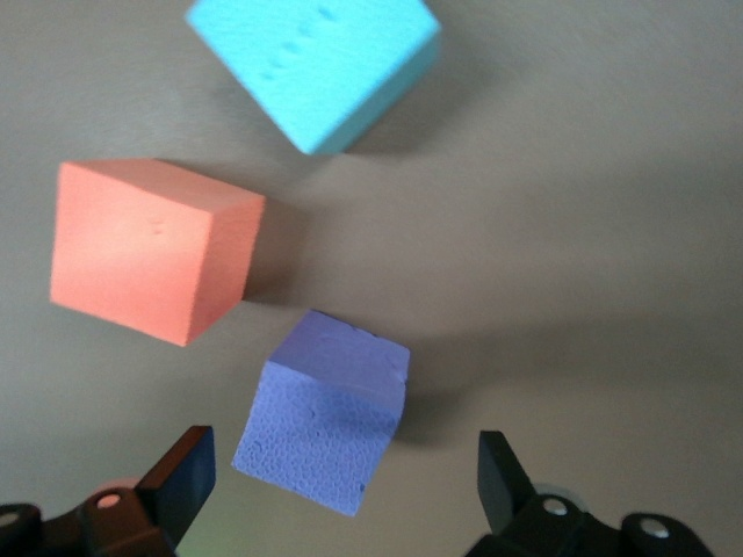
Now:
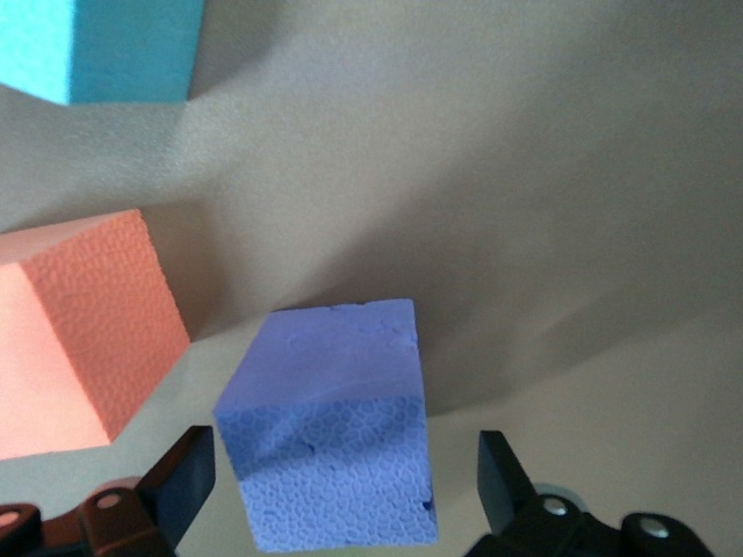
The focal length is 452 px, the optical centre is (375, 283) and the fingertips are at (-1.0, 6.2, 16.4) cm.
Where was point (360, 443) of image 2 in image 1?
[346, 426]
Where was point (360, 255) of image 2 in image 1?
[392, 305]
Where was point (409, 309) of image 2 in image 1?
[406, 356]
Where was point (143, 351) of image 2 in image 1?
[222, 293]
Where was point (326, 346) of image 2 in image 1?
[346, 353]
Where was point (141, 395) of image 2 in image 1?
[208, 323]
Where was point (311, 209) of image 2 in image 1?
[377, 259]
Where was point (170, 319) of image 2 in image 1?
[241, 278]
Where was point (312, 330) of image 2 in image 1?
[338, 337]
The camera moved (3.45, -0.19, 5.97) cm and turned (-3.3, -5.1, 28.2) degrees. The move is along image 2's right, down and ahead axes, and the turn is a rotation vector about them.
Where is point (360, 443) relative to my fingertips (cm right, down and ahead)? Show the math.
Same point in image 1: (346, 426)
Lens distortion: small
Without the rotation = (346, 426) rotated by (3.3, 5.1, -28.2) degrees = (449, 387)
Disparity in x = 449 - 360 = 89 px
Pixels from centre = 449 - 375 = 74 px
Depth = (focal length × move right - pixels from centre × move ahead) / disparity = (452 × 3.45 - 74 × 5.97) / 89 = (1559.4 - 441.78) / 89 = 1117.62 / 89 = 12.6 cm
Right of the camera = (x - centre x) × depth / focal length = (360 - 375) × 12.6 / 452 = -0.4 cm
Down from the camera = (y - centre y) × depth / focal length = (443 - 283) × 12.6 / 452 = 4.5 cm
From the fingertips = (right, down, depth) - fingertips = (-0.4, 4.5, 12.6) - (-1.0, 6.2, 16.4) = (0.6, -1.7, -3.8) cm
Is that point where the fingertips would close? no
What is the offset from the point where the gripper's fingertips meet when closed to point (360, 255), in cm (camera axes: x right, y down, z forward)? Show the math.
Same point in image 1: (392, 305)
Lens distortion: small
Without the rotation = (392, 305) rotated by (3.3, 5.1, -28.2) degrees = (433, 260)
Disparity in x = 433 - 360 = 73 px
Pixels from centre = 433 - 375 = 58 px
Depth = (focal length × move right - pixels from centre × move ahead) / disparity = (452 × 3.45 - 58 × 5.97) / 73 = (1559.4 - 346.26) / 73 = 1213.14 / 73 = 16.6 cm
Right of the camera = (x - centre x) × depth / focal length = (360 - 375) × 16.6 / 452 = -0.6 cm
Down from the camera = (y - centre y) × depth / focal length = (255 - 283) × 16.6 / 452 = -1.0 cm
From the fingertips = (right, down, depth) - fingertips = (-0.6, -1.0, 16.6) - (-1.0, 6.2, 16.4) = (0.4, -7.2, 0.2) cm
Is that point where the fingertips would close? no
